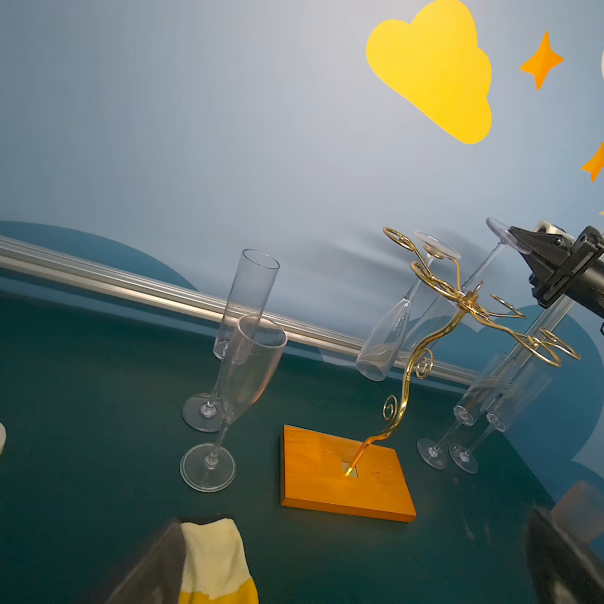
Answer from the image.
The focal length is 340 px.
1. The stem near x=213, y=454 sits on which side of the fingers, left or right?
left
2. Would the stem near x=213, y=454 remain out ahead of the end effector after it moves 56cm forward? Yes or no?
no
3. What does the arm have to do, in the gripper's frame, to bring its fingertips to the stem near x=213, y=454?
left by 17.1cm, down by 22.8cm, forward by 24.5cm
